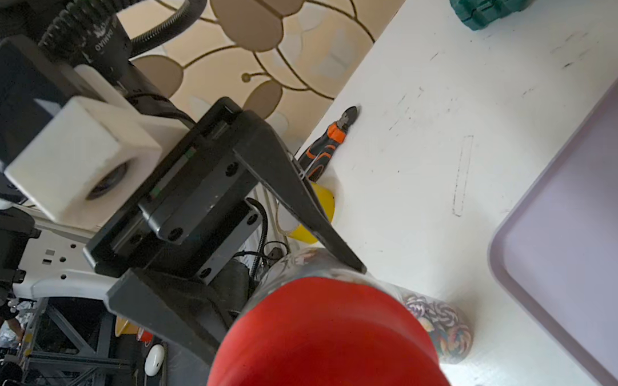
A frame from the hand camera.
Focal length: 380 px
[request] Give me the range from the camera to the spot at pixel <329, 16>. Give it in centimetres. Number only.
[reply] 67.2
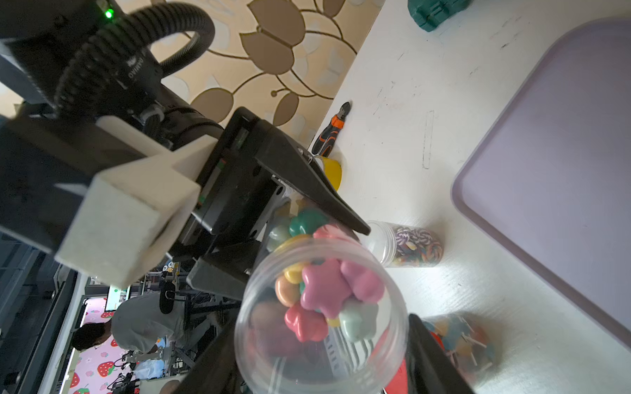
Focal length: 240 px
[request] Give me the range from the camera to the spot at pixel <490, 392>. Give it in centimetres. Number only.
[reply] 26.7
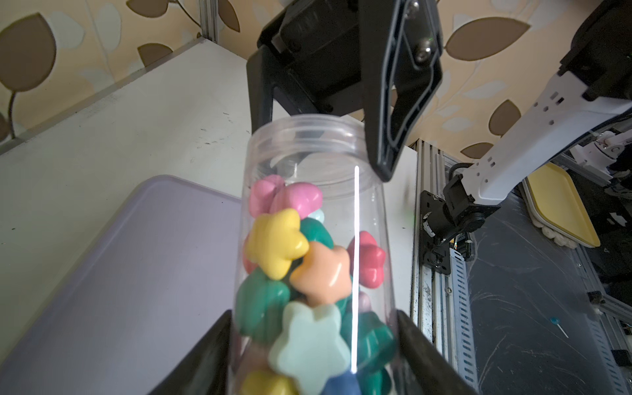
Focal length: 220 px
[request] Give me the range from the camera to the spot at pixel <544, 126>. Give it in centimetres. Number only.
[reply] 28.9
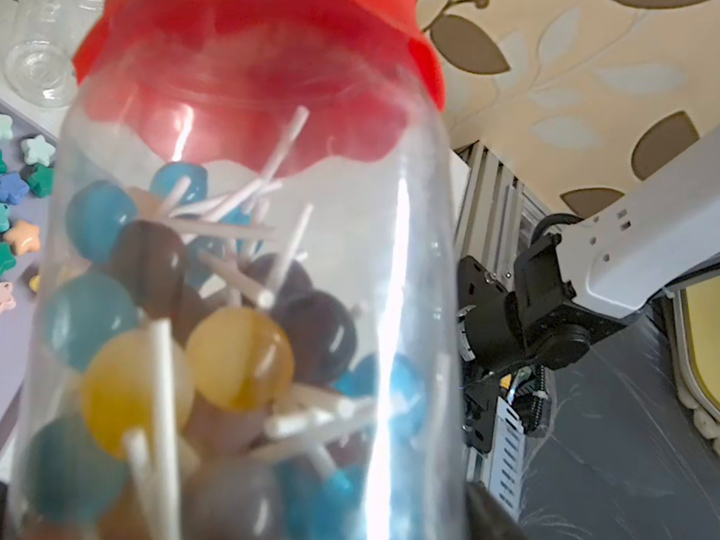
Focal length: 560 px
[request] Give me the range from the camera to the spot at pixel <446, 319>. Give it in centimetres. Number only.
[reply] 9.5
